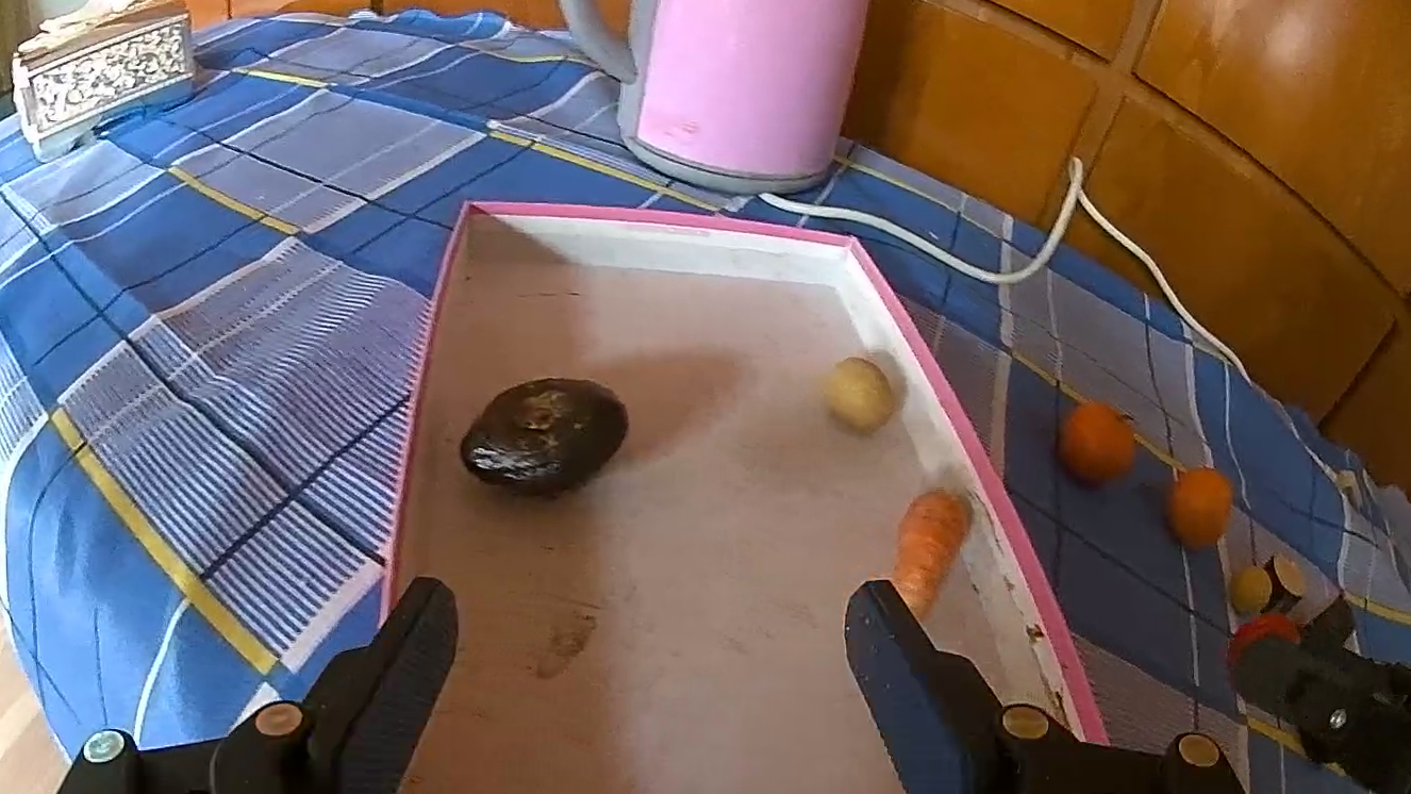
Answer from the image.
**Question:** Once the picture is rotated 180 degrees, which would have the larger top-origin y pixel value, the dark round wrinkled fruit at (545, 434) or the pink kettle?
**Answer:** the pink kettle

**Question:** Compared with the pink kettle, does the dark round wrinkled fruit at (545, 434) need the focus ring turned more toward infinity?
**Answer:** no

